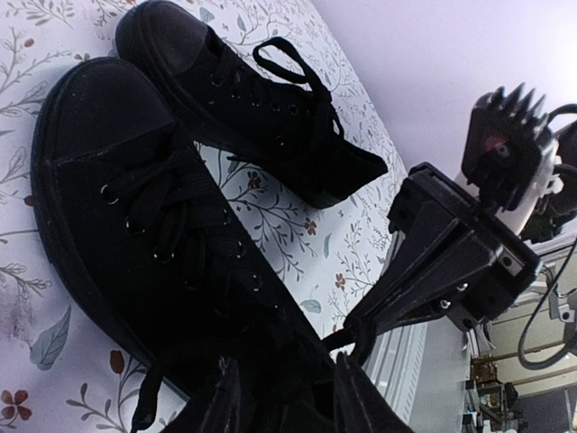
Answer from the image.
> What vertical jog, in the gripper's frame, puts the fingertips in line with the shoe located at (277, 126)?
It's 0.051 m up.
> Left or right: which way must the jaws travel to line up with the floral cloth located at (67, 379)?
My answer: left.
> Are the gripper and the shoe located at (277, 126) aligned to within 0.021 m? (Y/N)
N
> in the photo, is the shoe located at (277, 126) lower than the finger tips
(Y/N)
N.
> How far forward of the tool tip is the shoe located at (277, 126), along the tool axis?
0.150 m more.
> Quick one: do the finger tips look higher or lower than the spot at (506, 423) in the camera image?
In the camera image, the finger tips appear higher than the spot at (506, 423).
